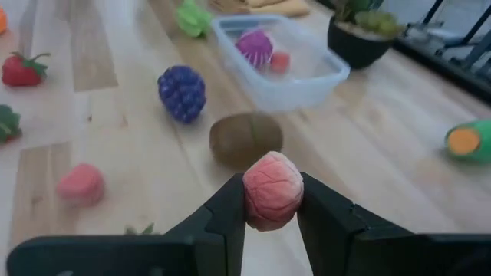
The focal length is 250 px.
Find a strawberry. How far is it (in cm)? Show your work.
Position in the image: (24, 72)
Edge pixels: (24, 85), (26, 58)
Span in pixels = √((26 - 24)² + (85 - 58)²) = 27 px
True span ≈ 2.9 cm
Depth = focal length · true span / span in pixels = 250 · 2.9 / 27 = 26.9 cm
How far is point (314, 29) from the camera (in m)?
0.497
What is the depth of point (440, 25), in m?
3.026
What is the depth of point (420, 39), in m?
2.831
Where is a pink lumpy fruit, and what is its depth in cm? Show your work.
Position in the image: (253, 44)
Edge pixels: (245, 33), (267, 62)
Span in pixels = √((267 - 245)² + (62 - 33)²) = 36 px
True span ≈ 4.8 cm
Depth = focal length · true span / span in pixels = 250 · 4.8 / 36 = 33.3 cm
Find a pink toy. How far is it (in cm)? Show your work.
Position in the image: (273, 180)
Edge pixels: (270, 152), (277, 229)
Span in pixels = √((277 - 270)² + (229 - 152)²) = 77 px
True span ≈ 2.9 cm
Depth = focal length · true span / span in pixels = 250 · 2.9 / 77 = 9.4 cm
